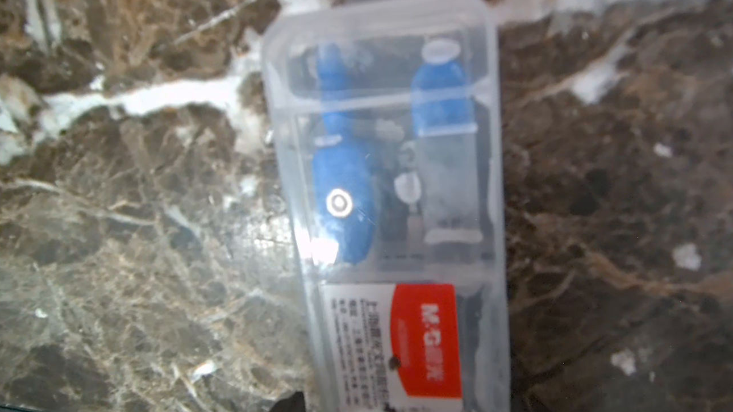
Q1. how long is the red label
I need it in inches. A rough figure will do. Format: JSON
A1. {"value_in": 1}

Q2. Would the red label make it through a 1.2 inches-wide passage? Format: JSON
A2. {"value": true}

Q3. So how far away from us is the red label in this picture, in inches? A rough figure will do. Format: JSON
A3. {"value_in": 3}

